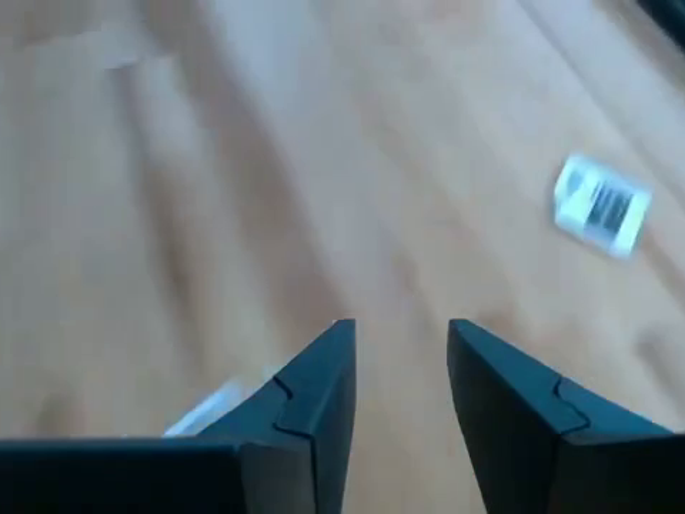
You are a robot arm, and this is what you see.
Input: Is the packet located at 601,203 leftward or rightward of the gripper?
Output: right
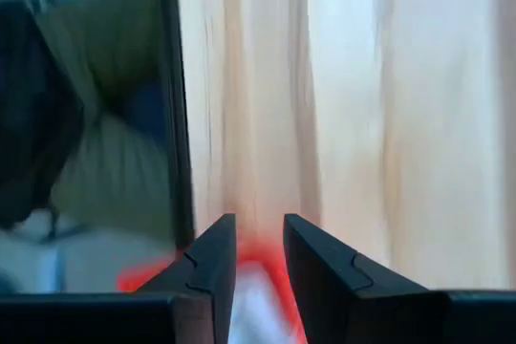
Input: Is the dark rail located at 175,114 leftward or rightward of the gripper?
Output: left
